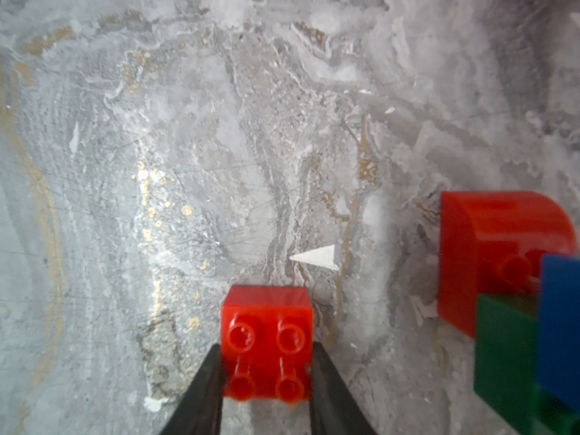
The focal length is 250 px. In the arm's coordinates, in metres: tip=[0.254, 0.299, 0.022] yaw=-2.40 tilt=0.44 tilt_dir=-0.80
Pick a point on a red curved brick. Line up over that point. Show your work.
Red curved brick: at (494, 236)
Spot straight below the gripper: (270, 358)
Offset right in the image ≈ 0.073 m
Offset up in the image ≈ 0.046 m
Image right, in the arm's axes = (cos(yaw), sin(yaw)) = (cos(-2.40), sin(-2.40)) = (-0.737, -0.675)
Image up, in the arm's axes = (-sin(yaw), cos(yaw)) = (0.675, -0.737)
Move = offset right · image right + offset up · image up = 0.073 · (-0.737, -0.675) + 0.046 · (0.675, -0.737) = (-0.023, -0.083) m
Target = tip + move = (0.254, 0.299) + (-0.023, -0.083) = (0.231, 0.216) m
Distance to move = √((-0.023)² + (-0.083)²) = 0.086 m
Lined up before moving (within 0.02 m)? 0.086 ≥ 0.02, so no
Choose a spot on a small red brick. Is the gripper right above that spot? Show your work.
Small red brick: at (267, 335)
Spot straight below the gripper: (270, 358)
Offset right in the image ≈ -0.001 m
Offset up in the image ≈ 0.013 m
Image right, in the arm's axes = (cos(yaw), sin(yaw)) = (cos(-2.40), sin(-2.40)) = (-0.737, -0.675)
Image up, in the arm's axes = (-sin(yaw), cos(yaw)) = (0.675, -0.737)
Move = offset right · image right + offset up · image up = -0.001 · (-0.737, -0.675) + 0.013 · (0.675, -0.737) = (0.010, -0.009) m
Target = tip + move = (0.254, 0.299) + (0.010, -0.009) = (0.264, 0.290) m
Distance to move = √(0.010² + (-0.009)²) = 0.013 m
Lined up (within 0.02 m)? 0.013 < 0.02, so yes
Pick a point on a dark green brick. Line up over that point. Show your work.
Dark green brick: at (502, 344)
Spot straight below the gripper: (270, 358)
Offset right in the image ≈ 0.071 m
Offset up in the image ≈ 0.017 m
Image right, in the arm's axes = (cos(yaw), sin(yaw)) = (cos(-2.40), sin(-2.40)) = (-0.737, -0.675)
Image up, in the arm's axes = (-sin(yaw), cos(yaw)) = (0.675, -0.737)
Move = offset right · image right + offset up · image up = 0.071 · (-0.737, -0.675) + 0.017 · (0.675, -0.737) = (-0.041, -0.060) m
Target = tip + move = (0.254, 0.299) + (-0.041, -0.060) = (0.213, 0.239) m
Distance to move = √((-0.041)² + (-0.060)²) = 0.073 m
Lined up before moving (within 0.02 m)? 0.073 ≥ 0.02, so no
